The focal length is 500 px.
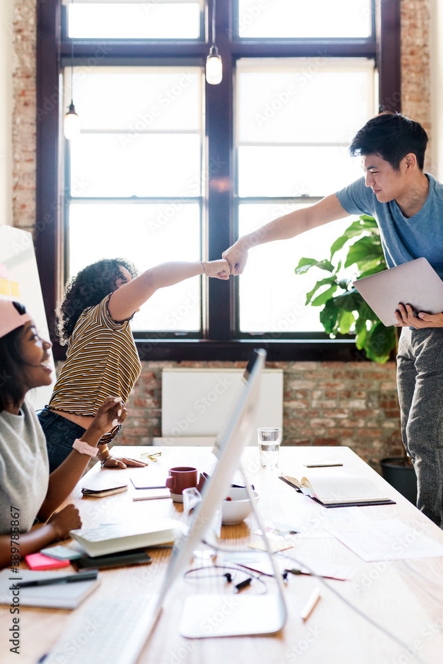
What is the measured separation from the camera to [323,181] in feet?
11.1

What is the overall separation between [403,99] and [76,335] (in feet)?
9.03

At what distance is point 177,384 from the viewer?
3.20 m

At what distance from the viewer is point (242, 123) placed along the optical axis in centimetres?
339

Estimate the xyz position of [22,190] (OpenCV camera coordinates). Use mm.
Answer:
(-1328, -941, 3352)

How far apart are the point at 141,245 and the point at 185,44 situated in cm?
136

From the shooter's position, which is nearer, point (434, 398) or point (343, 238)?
point (434, 398)

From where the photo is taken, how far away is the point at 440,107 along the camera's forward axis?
3113 millimetres

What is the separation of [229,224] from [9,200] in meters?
1.46

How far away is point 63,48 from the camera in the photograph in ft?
11.0

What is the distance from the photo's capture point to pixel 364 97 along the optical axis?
3.39 meters

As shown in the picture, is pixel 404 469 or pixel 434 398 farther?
pixel 404 469

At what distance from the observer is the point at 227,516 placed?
103 centimetres

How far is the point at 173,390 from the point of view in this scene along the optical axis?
320 cm

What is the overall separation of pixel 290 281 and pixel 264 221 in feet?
1.45

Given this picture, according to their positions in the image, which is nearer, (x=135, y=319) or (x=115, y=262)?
(x=115, y=262)

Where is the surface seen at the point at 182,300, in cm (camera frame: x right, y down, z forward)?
(-26, -21, 341)

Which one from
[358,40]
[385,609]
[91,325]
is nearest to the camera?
[385,609]

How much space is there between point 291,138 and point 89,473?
8.90 ft

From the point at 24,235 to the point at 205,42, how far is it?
1.75 m

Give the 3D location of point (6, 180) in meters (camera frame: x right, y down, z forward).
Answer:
(-1.41, -0.99, 3.29)

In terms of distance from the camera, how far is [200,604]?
717 mm

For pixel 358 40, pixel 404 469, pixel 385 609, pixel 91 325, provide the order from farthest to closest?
pixel 358 40
pixel 404 469
pixel 91 325
pixel 385 609
